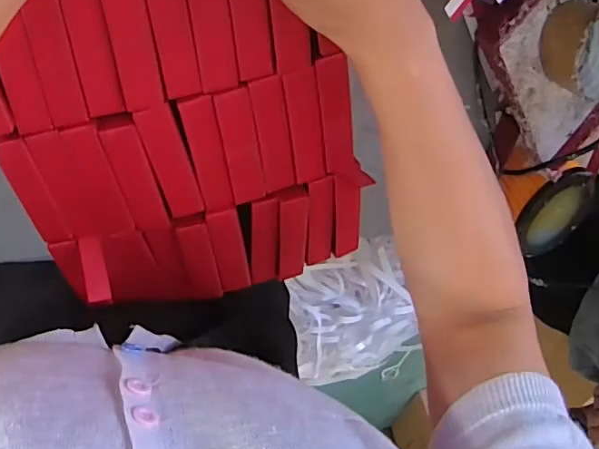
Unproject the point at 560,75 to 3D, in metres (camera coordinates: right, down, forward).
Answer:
(0.260, -0.122, 0.488)

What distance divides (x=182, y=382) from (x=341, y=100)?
191mm

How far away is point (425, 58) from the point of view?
0.270m

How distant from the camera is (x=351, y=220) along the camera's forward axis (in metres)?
0.433

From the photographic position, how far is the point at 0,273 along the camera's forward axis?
18.11 inches

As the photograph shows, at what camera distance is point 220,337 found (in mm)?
414

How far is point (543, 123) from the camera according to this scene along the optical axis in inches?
20.91

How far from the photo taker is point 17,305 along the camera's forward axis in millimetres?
412

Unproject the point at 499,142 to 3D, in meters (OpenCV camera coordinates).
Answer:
(0.211, -0.072, 0.554)

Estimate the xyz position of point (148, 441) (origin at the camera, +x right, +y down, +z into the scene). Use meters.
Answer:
(-0.059, 0.099, 0.232)

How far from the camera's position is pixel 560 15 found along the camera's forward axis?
453mm

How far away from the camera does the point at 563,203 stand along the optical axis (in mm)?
570

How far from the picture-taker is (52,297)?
1.347ft
